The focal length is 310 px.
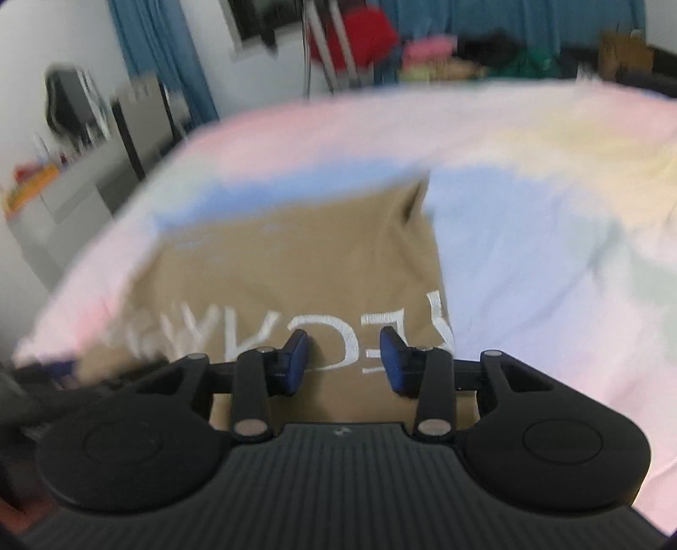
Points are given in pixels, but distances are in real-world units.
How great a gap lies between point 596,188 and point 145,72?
2159 millimetres

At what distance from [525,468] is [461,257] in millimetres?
196

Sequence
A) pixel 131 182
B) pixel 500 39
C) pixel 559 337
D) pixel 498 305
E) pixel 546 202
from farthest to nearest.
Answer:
pixel 131 182
pixel 500 39
pixel 546 202
pixel 498 305
pixel 559 337

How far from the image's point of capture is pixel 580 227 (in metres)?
0.21

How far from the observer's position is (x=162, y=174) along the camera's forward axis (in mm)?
538

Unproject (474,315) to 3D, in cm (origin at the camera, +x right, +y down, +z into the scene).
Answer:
(8.4, 3.3, 18.7)

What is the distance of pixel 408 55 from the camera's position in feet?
3.63

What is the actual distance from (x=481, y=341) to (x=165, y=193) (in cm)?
50.6

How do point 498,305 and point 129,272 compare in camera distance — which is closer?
point 498,305

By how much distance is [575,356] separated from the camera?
144mm

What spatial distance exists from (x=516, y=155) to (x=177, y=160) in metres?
0.61

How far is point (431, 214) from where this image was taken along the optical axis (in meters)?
0.27

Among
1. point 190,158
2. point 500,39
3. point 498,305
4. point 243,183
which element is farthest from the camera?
point 500,39

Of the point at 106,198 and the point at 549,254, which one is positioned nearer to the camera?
the point at 549,254

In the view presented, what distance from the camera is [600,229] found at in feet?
0.67

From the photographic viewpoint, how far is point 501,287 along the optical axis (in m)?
0.20

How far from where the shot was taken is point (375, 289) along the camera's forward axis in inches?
6.73

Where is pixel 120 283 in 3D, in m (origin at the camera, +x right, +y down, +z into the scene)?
(-0.265, 0.023, 0.305)

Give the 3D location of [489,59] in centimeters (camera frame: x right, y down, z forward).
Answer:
(58.3, -81.7, 96.0)

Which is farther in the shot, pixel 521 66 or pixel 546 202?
pixel 521 66

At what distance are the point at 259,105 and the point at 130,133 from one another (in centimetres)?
82.0

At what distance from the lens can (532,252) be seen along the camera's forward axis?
211mm

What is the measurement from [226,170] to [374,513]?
0.49m
